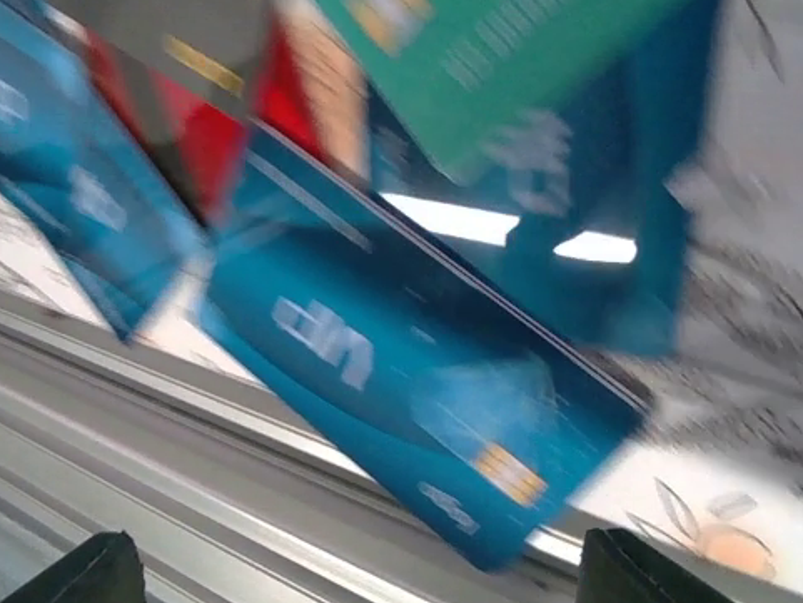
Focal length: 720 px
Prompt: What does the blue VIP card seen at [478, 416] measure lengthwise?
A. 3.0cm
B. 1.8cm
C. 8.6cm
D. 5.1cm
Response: C

